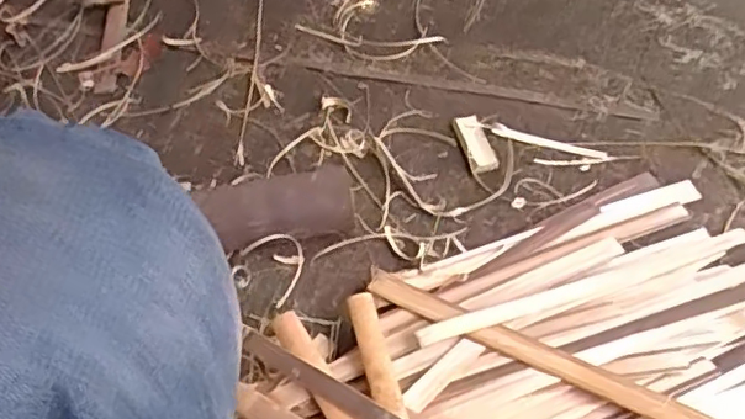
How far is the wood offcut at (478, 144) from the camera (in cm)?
80.0
